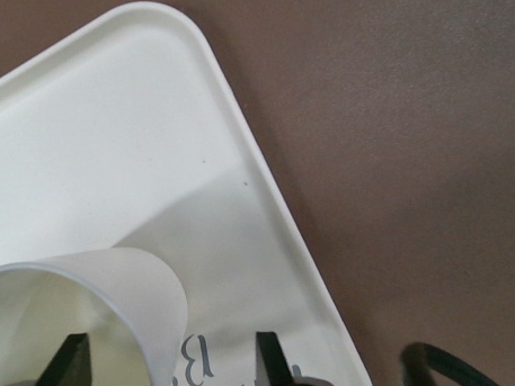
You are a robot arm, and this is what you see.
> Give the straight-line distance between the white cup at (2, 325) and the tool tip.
6.3 cm
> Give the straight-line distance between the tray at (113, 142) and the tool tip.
9.8 cm
